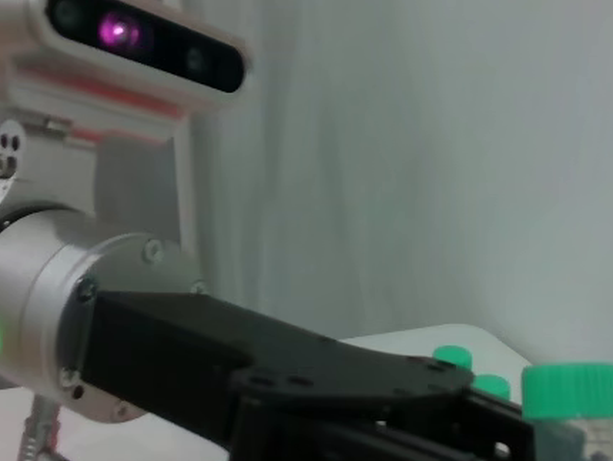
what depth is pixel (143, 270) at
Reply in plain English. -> I'd estimate 19.4cm.
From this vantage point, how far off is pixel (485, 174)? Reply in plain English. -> The camera is 71.6cm from pixel (485, 174).
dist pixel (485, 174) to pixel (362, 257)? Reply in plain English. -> Looks like 26.6cm.
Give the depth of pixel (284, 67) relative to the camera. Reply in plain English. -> I'd estimate 111.7cm.
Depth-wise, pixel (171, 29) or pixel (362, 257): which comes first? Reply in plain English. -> Looks like pixel (171, 29).
